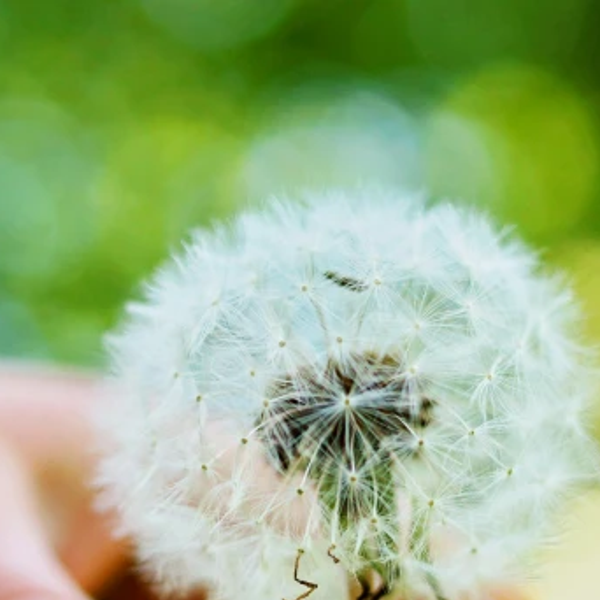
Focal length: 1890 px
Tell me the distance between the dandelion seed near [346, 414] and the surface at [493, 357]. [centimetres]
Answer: I'd say 1.7 centimetres.
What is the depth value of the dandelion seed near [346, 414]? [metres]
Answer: Around 0.166 metres.
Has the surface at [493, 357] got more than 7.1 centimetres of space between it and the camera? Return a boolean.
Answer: True
